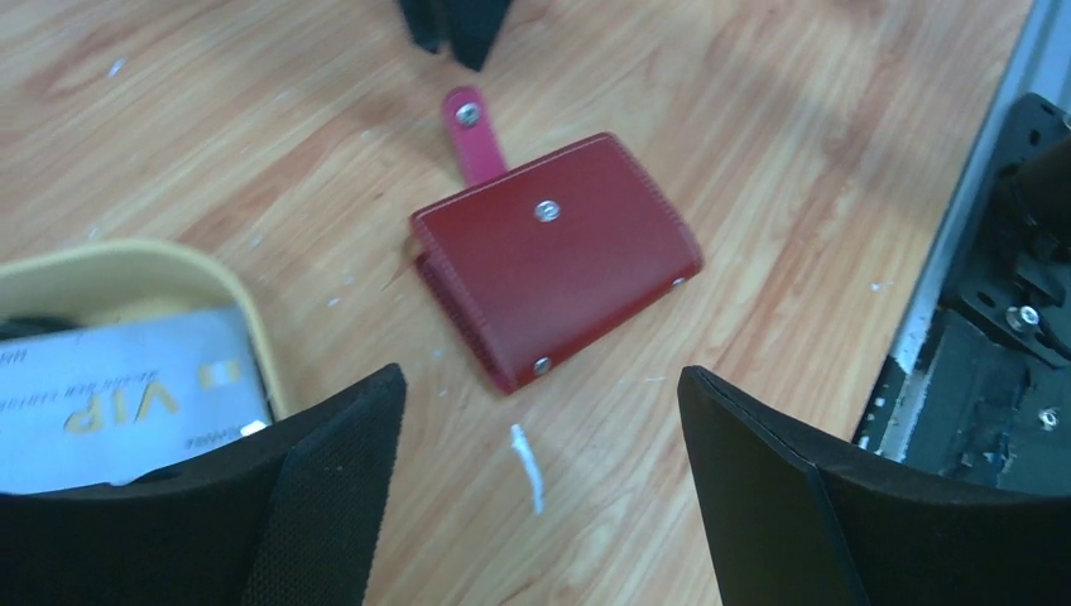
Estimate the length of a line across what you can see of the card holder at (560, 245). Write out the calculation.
Real span ≈ 11.9 cm
Edges: (449, 95), (607, 332)
Span in the image = sqrt((607 - 449)^2 + (332 - 95)^2) = 285 px
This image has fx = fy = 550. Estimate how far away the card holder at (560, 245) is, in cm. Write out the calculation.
Distance from the camera = focal length * real span / span in the image = 550 * 11.9 / 285 = 23.0 cm
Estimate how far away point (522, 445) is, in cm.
21.0
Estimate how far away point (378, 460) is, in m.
0.125
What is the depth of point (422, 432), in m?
0.203
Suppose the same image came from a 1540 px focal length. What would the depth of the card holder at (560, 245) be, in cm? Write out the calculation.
Distance from the camera = focal length * real span / span in the image = 1540 * 11.9 / 285 = 64.3 cm
